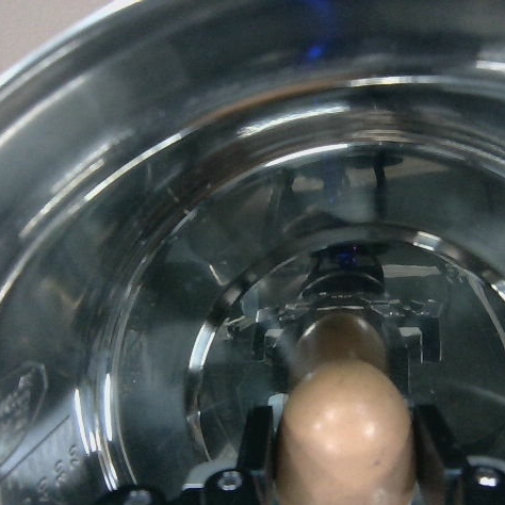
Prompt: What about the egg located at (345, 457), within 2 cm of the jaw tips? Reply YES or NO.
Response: NO

